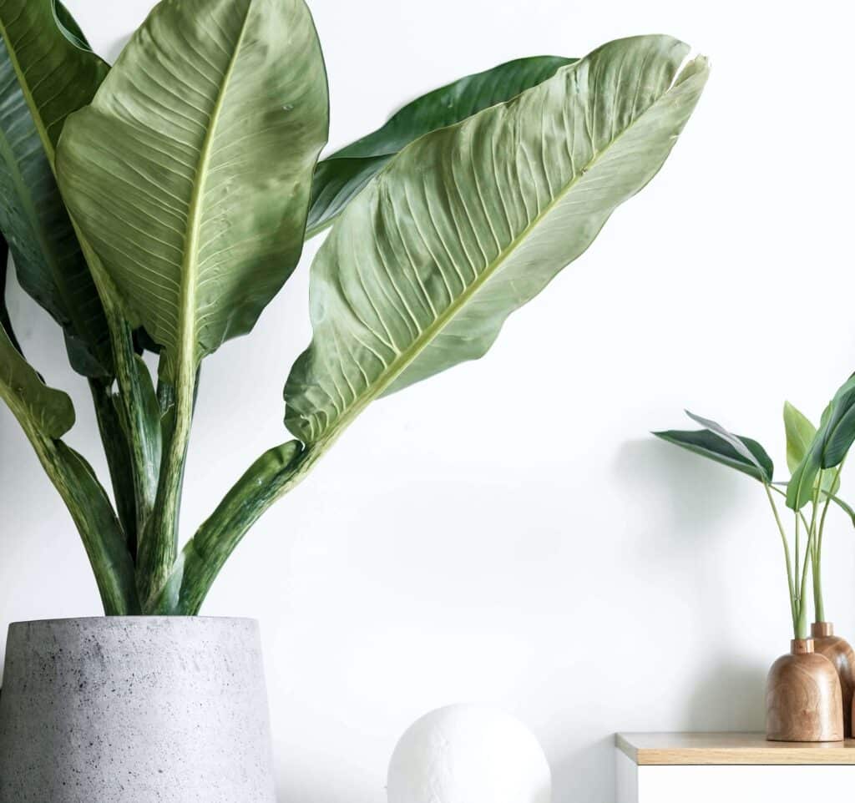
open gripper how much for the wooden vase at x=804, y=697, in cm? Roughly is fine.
Approx. 9 cm

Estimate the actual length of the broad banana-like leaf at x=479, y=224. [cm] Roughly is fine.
Approx. 52 cm

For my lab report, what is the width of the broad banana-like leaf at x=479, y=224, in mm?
Approx. 189 mm

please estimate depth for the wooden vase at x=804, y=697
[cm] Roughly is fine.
Approx. 174 cm

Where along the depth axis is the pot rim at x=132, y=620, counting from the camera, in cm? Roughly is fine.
Approx. 151 cm

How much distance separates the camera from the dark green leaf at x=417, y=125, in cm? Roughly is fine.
Approx. 182 cm

